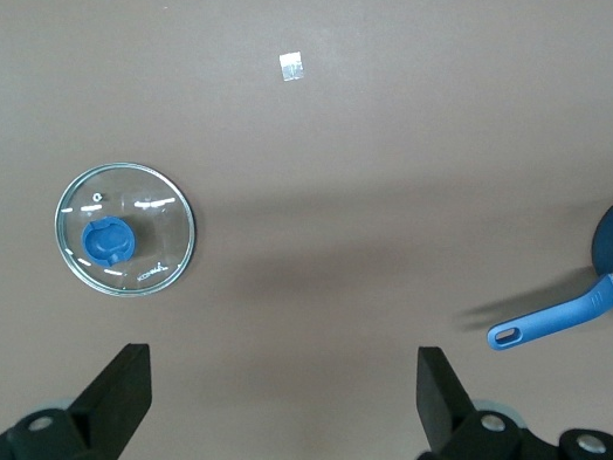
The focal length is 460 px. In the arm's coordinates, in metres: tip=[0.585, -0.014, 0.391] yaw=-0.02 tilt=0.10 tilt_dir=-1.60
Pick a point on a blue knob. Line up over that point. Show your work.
Blue knob: pixel (109, 244)
Where the gripper would land: (306, 174)
Gap right in the picture ≈ -0.226 m
Gap up in the picture ≈ -0.066 m
Picture right, in the arm's axes = (cos(yaw), sin(yaw)) = (cos(-0.02), sin(-0.02)) = (1.000, -0.020)
Picture up, in the arm's axes = (-sin(yaw), cos(yaw)) = (0.020, 1.000)
Move = gap right * picture right + gap up * picture up = -0.226 * (1.000, -0.020) + (-0.066) * (0.020, 1.000) = (-0.227, -0.061) m
New position = tip + move = (0.585, -0.014) + (-0.227, -0.061) = (0.358, -0.075) m
Length of the move = sqrt((-0.227)^2 + (-0.061)^2) = 0.235 m
Already lined up (within 0.02 m)? 0.235 >= 0.02, so no
